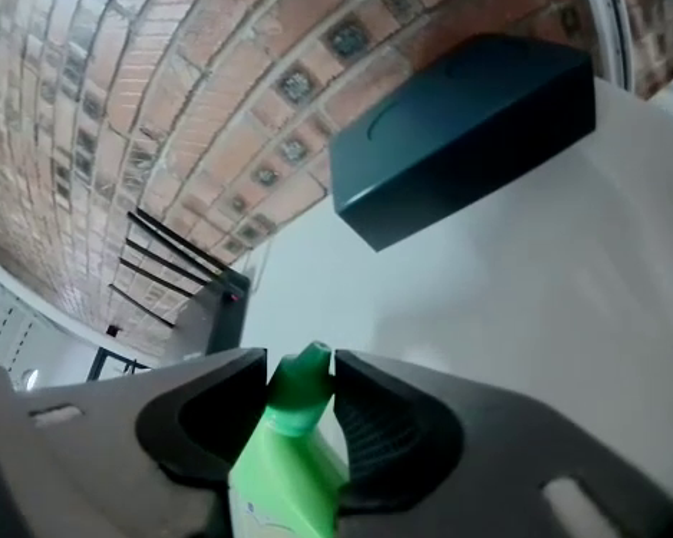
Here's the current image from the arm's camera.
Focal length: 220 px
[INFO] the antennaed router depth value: 29.5 centimeters
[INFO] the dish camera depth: not in view
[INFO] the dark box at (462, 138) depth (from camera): 12.3 centimeters
